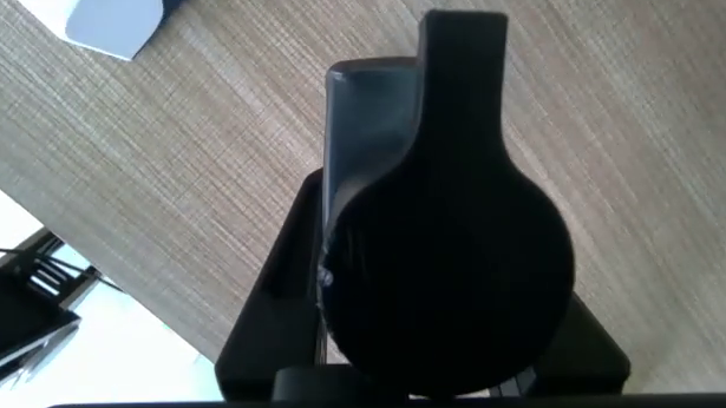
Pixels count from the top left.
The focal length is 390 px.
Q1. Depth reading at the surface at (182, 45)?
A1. 16.0 centimeters

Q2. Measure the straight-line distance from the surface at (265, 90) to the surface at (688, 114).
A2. 18.6 centimeters

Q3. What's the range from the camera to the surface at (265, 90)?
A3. 16.5 centimeters

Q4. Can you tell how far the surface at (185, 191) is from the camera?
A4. 17.6 centimeters

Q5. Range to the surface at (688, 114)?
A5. 17.1 centimeters

